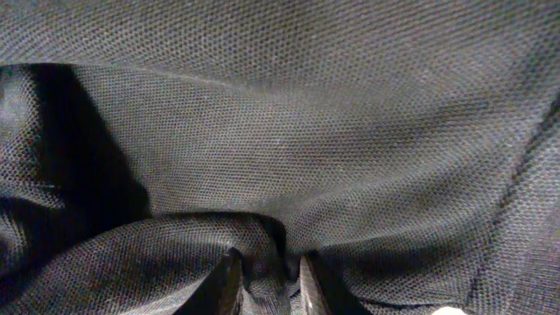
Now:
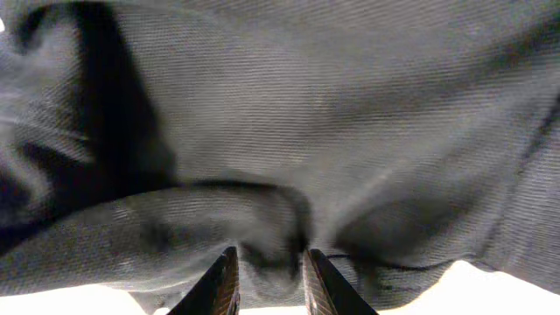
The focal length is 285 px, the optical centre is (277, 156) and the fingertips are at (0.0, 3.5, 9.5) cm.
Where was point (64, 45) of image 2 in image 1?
[21, 98]
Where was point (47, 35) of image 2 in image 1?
[5, 90]
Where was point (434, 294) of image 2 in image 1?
out of view
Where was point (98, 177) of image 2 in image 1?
[70, 221]
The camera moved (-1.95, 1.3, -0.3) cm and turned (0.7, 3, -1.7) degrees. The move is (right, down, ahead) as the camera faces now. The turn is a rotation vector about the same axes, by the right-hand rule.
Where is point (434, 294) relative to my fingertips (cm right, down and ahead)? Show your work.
In image 1: out of view, so can't triangulate
Depth ≈ 10.7 cm
Right of the camera = (x − centre x) × depth ÷ focal length = (434 − 277) × 10.7 ÷ 285 = 5.9 cm
Down from the camera = (y − centre y) × depth ÷ focal length = (294 − 156) × 10.7 ÷ 285 = 5.2 cm
Offset = (right, down, depth) − fingertips = (5.9, 5.2, 10.7) − (0.0, 3.5, 9.5) = (5.9, 1.7, 1.2) cm
Between the fingers? no
